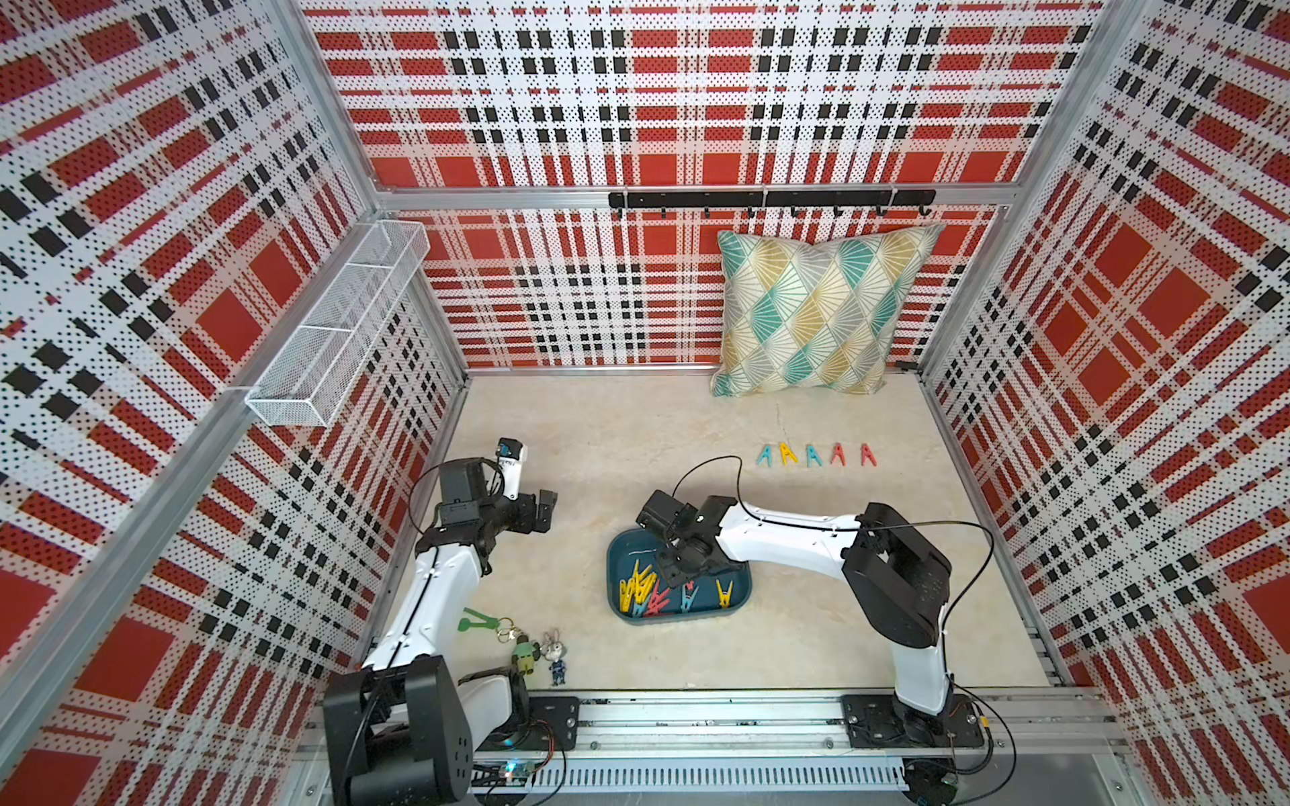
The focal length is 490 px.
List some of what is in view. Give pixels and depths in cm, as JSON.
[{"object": "yellow clothespin in box", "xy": [636, 588], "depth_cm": 86.6}, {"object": "green figurine keychain", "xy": [528, 651], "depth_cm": 80.7}, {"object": "rabbit figurine keychain", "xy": [554, 651], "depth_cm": 79.8}, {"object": "geometric patterned pillow", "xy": [820, 315], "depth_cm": 95.6}]
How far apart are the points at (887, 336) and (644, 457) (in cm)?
59.0
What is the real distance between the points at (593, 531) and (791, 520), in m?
0.499
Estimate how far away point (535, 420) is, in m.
1.154
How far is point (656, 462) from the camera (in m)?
1.071
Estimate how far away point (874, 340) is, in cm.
103.5
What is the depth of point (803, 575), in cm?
90.5
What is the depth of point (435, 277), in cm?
107.3
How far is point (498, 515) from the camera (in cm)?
72.7
